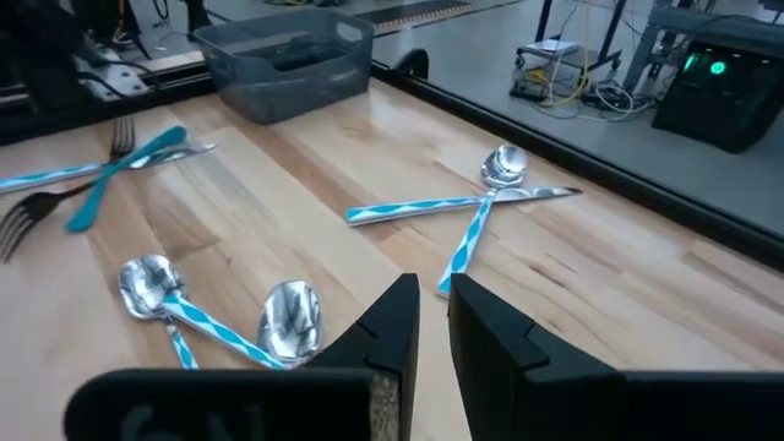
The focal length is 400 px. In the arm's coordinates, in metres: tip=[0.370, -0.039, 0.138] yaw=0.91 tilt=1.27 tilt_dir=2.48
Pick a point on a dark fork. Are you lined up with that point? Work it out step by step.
Dark fork: pixel (31, 210)
Going straight down, the gripper lands: below the image
Gap right in the image ≈ -0.317 m
Gap up in the image ≈ 0.186 m
Image right, in the arm's axes = (cos(yaw), sin(yaw)) = (cos(0.91), sin(0.91)) = (0.614, 0.790)
Image up, in the arm's axes = (-sin(yaw), cos(yaw)) = (-0.790, 0.614)
Move = gap right × image right + gap up × image up = -0.317 × (0.614, 0.790) + 0.186 × (-0.790, 0.614) = (-0.342, -0.136) m
Goal = tip + move = (0.370, -0.039) + (-0.342, -0.136) = (0.028, -0.175) m
Distance to move = √((-0.342)² + (-0.136)²) = 0.368 m
Lined up (within 0.02 m)? 0.368 ≥ 0.02, so no
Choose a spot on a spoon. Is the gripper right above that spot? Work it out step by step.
Spoon: pixel (289, 332)
Going straight down, the gripper lands: below the image
Gap right in the image ≈ -0.079 m
Gap up in the image ≈ 0.074 m
Image right, in the arm's axes = (cos(yaw), sin(yaw)) = (cos(0.91), sin(0.91)) = (0.614, 0.790)
Image up, in the arm's axes = (-sin(yaw), cos(yaw)) = (-0.790, 0.614)
Move = gap right × image right + gap up × image up = -0.079 × (0.614, 0.790) + 0.074 × (-0.790, 0.614) = (-0.107, -0.017) m
Goal = tip + move = (0.370, -0.039) + (-0.107, -0.017) = (0.263, -0.056) m
Distance to move = √((-0.107)² + (-0.017)²) = 0.108 m
Lined up (within 0.02 m)? 0.108 ≥ 0.02, so no
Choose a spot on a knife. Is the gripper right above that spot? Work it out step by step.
Knife: pixel (371, 213)
Going straight down, the gripper lands: below the image
Gap right in the image ≈ -0.035 m
Gap up in the image ≈ 0.195 m
Image right, in the arm's axes = (cos(yaw), sin(yaw)) = (cos(0.91), sin(0.91)) = (0.614, 0.790)
Image up, in the arm's axes = (-sin(yaw), cos(yaw)) = (-0.790, 0.614)
Move = gap right × image right + gap up × image up = -0.035 × (0.614, 0.790) + 0.195 × (-0.790, 0.614) = (-0.176, 0.092) m
Goal = tip + move = (0.370, -0.039) + (-0.176, 0.092) = (0.194, 0.053) m
Distance to move = √((-0.176)² + 0.092²) = 0.199 m
Lined up (within 0.02 m)? 0.199 ≥ 0.02, so no
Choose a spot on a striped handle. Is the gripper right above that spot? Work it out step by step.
Striped handle: pixel (461, 257)
Going straight down, the gripper lands: below the image
Gap right in the image ≈ 0.035 m
Gap up in the image ≈ 0.144 m
Image right, in the arm's axes = (cos(yaw), sin(yaw)) = (cos(0.91), sin(0.91)) = (0.614, 0.790)
Image up, in the arm's axes = (-sin(yaw), cos(yaw)) = (-0.790, 0.614)
Move = gap right × image right + gap up × image up = 0.035 × (0.614, 0.790) + 0.144 × (-0.790, 0.614) = (-0.092, 0.116) m
Goal = tip + move = (0.370, -0.039) + (-0.092, 0.116) = (0.278, 0.077) m
Distance to move = √((-0.092)² + 0.116²) = 0.148 m
Lined up (within 0.02 m)? 0.148 ≥ 0.02, so no
